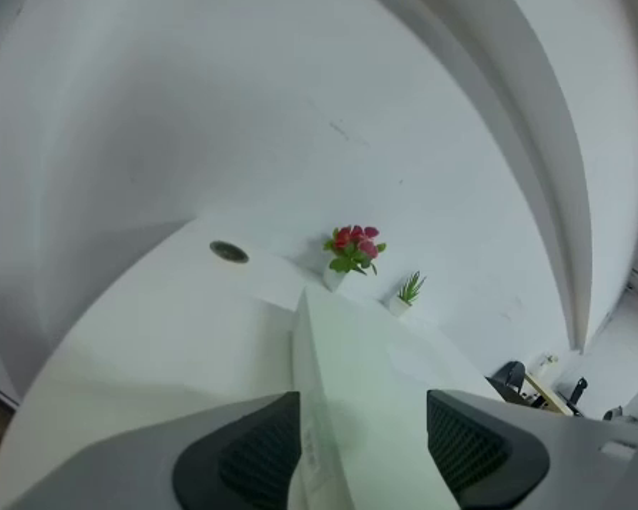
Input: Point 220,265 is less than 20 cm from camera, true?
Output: nope
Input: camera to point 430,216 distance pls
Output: Close to 51.0 cm.
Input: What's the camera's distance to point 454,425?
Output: Around 5.3 cm.
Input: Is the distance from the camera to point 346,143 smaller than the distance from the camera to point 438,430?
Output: nope
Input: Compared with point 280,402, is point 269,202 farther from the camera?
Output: yep
